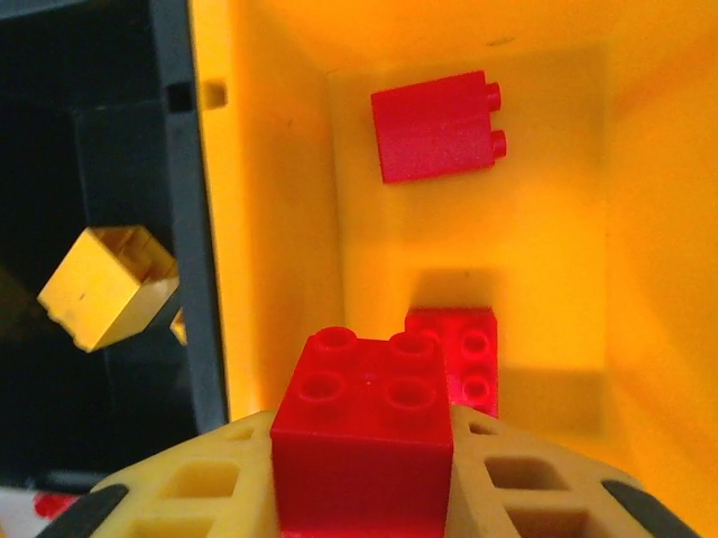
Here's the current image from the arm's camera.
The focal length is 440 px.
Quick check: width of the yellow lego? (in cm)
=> About 5.1 cm.
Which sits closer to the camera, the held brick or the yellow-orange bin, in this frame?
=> The held brick.
